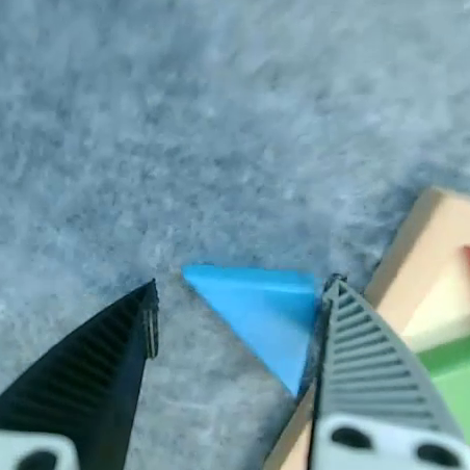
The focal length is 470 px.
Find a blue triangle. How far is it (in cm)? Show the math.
Pixel: (267, 306)
Opposite edges: (236, 334), (302, 273)
Size in the image = sqrt((302 - 236)^2 + (334 - 273)^2) = 90 px
Actual size: about 2.2 cm
Distance from the camera = focal length * actual size / size in the image = 470 * 2.2 / 90 = 11.5 cm
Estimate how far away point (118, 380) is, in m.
0.095
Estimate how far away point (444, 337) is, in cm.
12.3
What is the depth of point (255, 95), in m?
0.104
